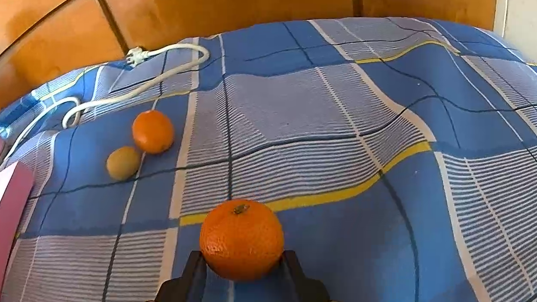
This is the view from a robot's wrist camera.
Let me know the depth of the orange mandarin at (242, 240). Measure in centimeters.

10.6 cm or so.

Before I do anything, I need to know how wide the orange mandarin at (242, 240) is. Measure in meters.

Maybe 0.037 m.

